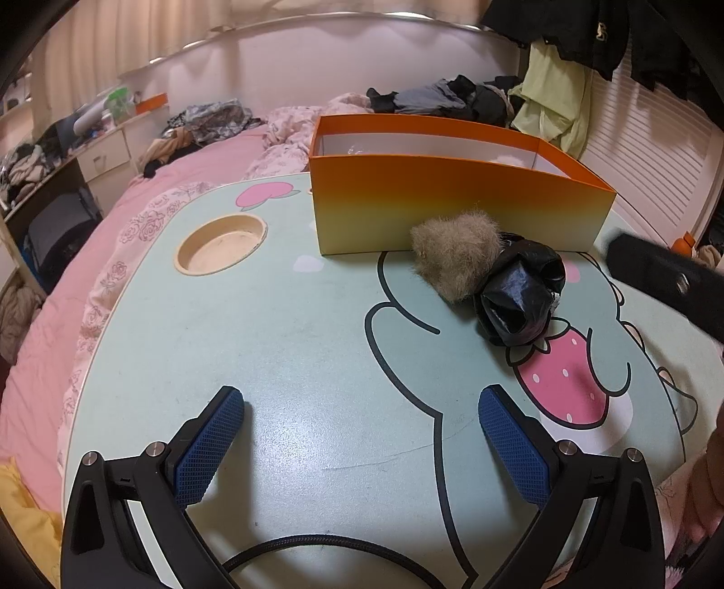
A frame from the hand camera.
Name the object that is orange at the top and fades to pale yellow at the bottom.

An open box

What's the distance from my viewpoint to the surface at (498, 206)? Answer in a sentence.

That's 5.9 in.

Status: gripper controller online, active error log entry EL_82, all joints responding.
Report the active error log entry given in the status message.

The active error log entry is EL_82.

Are the camera and the crumpled black garment at (520, 294) less than 2.5 in apart?

No.

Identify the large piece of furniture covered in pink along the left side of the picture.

It is a bed with pink bedding.

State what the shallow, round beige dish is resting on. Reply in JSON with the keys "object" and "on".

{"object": "shallow round beige dish", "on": "table"}

does the beige furry ball at (457, 256) exceed 10 in in distance from the camera

No.

Where along the depth axis is the mint-green cartoon table at (281, 344), counting from the camera? Tell me briefly.

Looks like 5.1 in.

